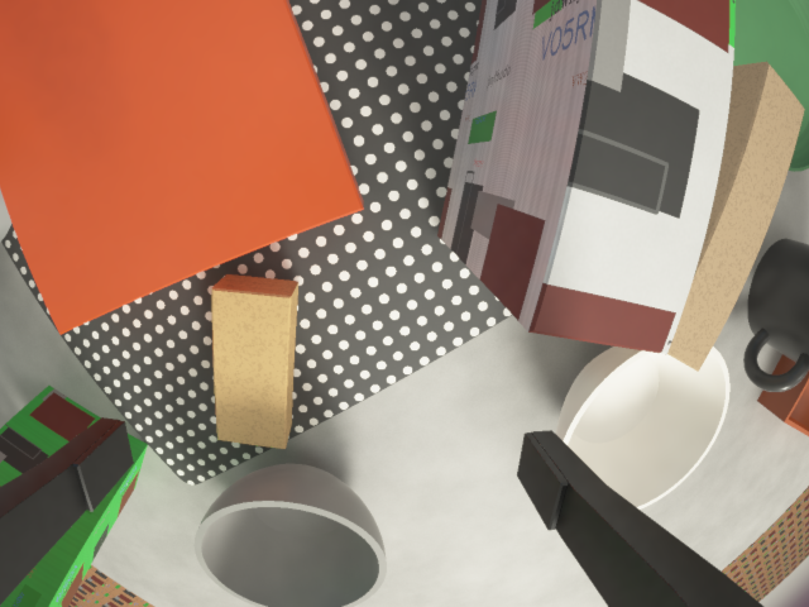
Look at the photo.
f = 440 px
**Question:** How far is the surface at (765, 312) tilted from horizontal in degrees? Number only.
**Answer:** 89

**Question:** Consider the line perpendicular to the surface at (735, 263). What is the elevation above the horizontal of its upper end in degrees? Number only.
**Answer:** 90

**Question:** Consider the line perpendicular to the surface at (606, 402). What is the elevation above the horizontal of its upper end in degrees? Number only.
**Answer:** 90

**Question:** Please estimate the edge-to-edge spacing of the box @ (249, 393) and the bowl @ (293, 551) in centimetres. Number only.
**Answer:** 1.2

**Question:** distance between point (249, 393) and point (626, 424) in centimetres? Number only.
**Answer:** 21.3

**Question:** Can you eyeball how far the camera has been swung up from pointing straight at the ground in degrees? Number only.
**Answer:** 19

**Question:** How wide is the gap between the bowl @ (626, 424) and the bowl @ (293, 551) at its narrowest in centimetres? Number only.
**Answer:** 9.0

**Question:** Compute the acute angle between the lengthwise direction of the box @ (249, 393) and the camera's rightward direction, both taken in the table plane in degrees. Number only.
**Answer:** 82

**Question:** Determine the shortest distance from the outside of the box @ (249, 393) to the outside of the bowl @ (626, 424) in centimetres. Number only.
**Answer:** 12.7

